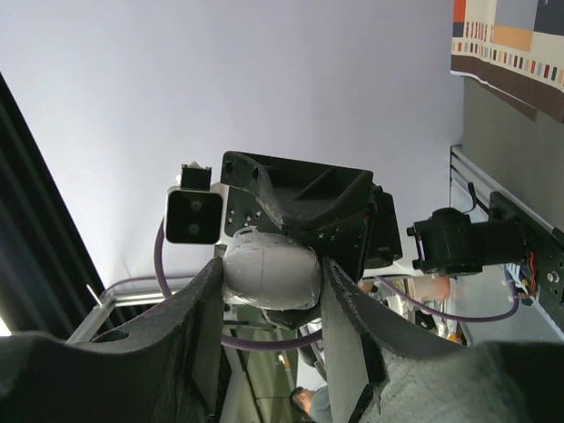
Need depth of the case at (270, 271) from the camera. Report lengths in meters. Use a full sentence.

The depth of the case at (270, 271) is 0.135 meters.

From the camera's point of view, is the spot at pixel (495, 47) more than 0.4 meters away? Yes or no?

Yes

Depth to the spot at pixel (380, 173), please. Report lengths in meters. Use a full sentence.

Along the camera's viewing axis, the spot at pixel (380, 173) is 0.779 meters out.

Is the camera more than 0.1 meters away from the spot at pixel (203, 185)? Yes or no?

Yes

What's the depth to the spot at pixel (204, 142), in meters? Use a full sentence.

Measured from the camera, the spot at pixel (204, 142) is 0.783 meters away.

